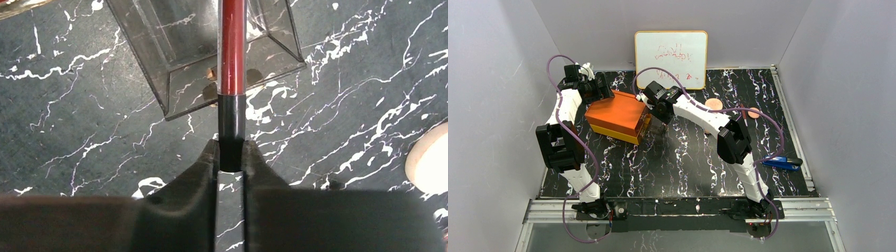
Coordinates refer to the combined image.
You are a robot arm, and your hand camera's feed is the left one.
Along the approach axis only, how far from the fingertips to the red stick at pixel (233, 27)? Answer: About 1.2 in.
Does the end effector need a leftward or rightward shift to align with the peach disc at pixel (445, 155)? Answer: Right.
What is the forward (approach-axis) distance from the jaw tips to the peach disc at pixel (445, 155)? Answer: About 2.9 in.
